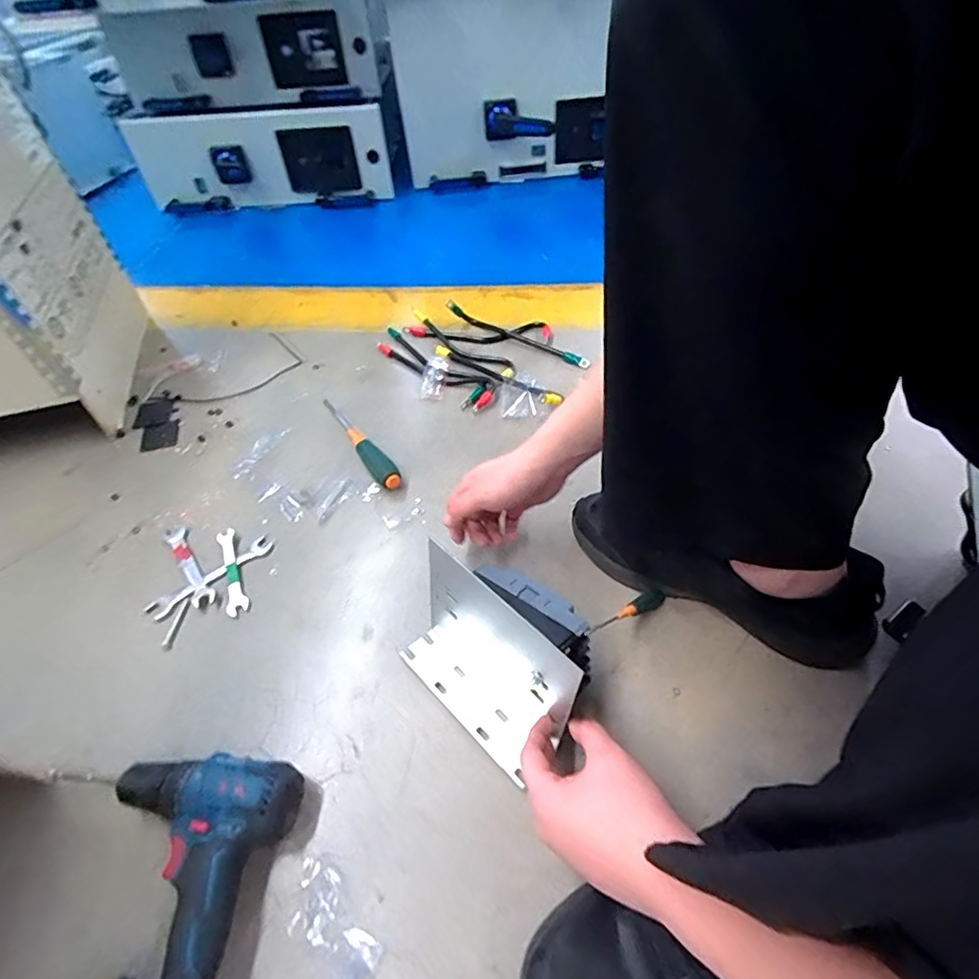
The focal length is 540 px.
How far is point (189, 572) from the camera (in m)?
0.647
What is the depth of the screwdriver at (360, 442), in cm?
75.6
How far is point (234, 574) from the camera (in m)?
0.639
